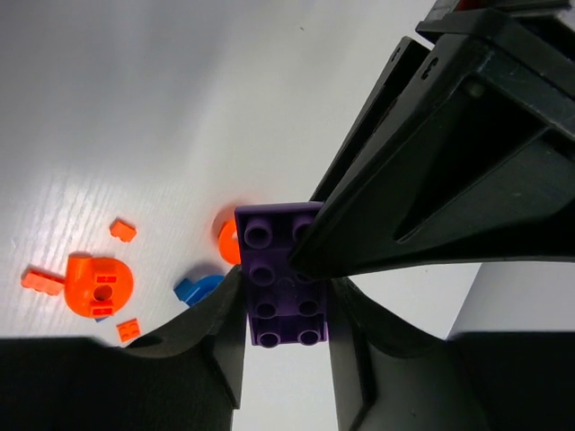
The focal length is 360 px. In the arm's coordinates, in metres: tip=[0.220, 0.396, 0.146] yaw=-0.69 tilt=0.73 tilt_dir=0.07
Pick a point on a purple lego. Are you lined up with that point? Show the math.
Purple lego: at (283, 287)
Spot straight below the gripper: (287, 271)
Offset right in the image: about -0.012 m
Offset up in the image: about 0.003 m
Image right, in the arm's axes = (cos(yaw), sin(yaw)) = (cos(-0.69), sin(-0.69)) = (0.771, -0.637)
Image up, in the arm's axes = (-sin(yaw), cos(yaw)) = (0.637, 0.771)
Move = offset right * image right + offset up * image up = -0.012 * (0.771, -0.637) + 0.003 * (0.637, 0.771) = (-0.007, 0.010) m
Target = tip + move = (0.220, 0.396) + (-0.007, 0.010) = (0.213, 0.406) m
Distance to move = sqrt((-0.007)^2 + 0.010^2) = 0.012 m
Lined up (within 0.02 m)? 0.012 < 0.02, so yes
